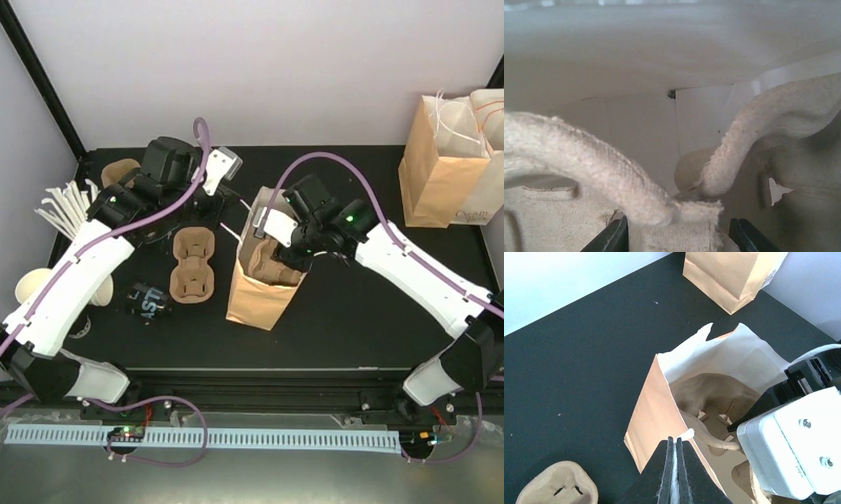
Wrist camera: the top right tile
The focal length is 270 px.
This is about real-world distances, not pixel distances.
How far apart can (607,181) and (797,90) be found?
0.063m

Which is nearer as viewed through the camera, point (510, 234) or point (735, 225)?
point (735, 225)

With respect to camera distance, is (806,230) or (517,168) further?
(806,230)

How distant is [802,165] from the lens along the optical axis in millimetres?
122

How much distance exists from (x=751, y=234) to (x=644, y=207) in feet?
0.103

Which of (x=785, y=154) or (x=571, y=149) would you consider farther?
(x=785, y=154)

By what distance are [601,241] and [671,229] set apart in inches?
0.76

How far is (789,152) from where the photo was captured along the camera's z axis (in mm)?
125

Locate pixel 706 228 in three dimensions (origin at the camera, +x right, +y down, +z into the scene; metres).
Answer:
(0.009, 0.028, 0.073)

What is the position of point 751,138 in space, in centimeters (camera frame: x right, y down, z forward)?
(2.3, 0.4, 7.8)

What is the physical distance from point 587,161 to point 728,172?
3.8 centimetres

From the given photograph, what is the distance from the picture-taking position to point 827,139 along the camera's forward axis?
11.9 cm

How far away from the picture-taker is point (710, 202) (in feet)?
0.249

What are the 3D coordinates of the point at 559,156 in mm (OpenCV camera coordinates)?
(-29, 8, 71)

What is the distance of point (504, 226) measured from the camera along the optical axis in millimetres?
131

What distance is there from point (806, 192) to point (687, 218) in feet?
0.249

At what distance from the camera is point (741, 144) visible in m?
0.077

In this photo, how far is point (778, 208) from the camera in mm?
132

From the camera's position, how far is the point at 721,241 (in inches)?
2.86

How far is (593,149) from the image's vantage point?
0.237 ft

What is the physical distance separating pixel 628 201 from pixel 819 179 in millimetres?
91
